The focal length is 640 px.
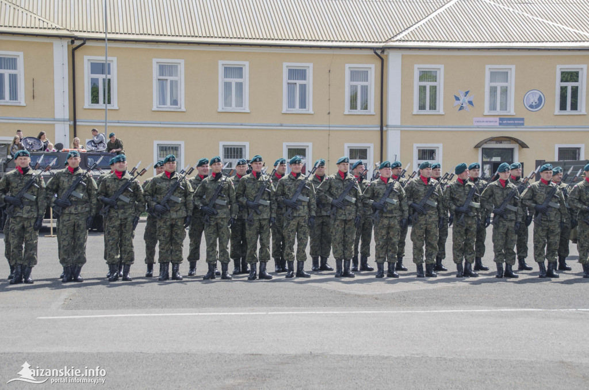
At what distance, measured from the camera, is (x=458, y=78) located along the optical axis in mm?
26531

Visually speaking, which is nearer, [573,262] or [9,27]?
[573,262]

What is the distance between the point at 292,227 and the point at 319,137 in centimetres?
1606

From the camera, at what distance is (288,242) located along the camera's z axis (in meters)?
10.6

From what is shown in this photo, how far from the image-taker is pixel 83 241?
9.99 m

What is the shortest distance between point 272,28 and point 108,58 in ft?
22.0

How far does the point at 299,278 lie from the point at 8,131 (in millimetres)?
17917

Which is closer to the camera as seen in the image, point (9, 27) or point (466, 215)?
point (466, 215)

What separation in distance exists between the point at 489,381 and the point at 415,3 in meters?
26.9

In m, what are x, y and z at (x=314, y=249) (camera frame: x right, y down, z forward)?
(0.36, 0.99, 11.59)

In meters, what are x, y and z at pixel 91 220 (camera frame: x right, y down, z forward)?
(-3.18, 0.39, 10.02)

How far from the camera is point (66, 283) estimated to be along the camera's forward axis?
9.80m

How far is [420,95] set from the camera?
26.6 metres

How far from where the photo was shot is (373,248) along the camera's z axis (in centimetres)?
1493

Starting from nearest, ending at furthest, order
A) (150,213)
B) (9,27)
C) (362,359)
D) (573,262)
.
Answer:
(362,359)
(150,213)
(573,262)
(9,27)

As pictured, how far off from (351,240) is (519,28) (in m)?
20.3

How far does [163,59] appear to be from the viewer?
2520 cm

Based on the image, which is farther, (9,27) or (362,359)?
(9,27)

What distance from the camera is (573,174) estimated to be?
20.6 metres

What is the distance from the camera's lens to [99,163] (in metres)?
18.0

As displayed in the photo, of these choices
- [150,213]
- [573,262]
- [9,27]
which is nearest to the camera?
[150,213]

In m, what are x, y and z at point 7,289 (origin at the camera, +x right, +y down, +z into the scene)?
(-4.16, 1.36, 9.26)

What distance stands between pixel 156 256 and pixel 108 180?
12.3 feet
